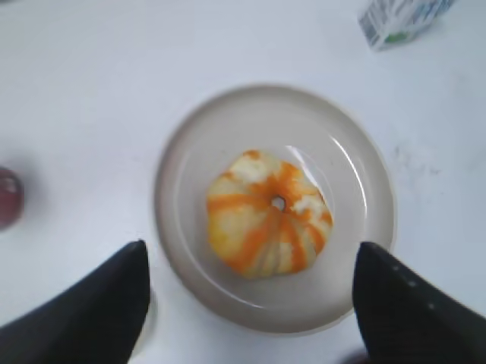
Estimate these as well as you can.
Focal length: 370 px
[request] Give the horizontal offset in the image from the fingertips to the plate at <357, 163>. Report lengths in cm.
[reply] From here, 10.9 cm to the right.
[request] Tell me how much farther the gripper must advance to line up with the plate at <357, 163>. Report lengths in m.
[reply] I'd say 0.253 m.
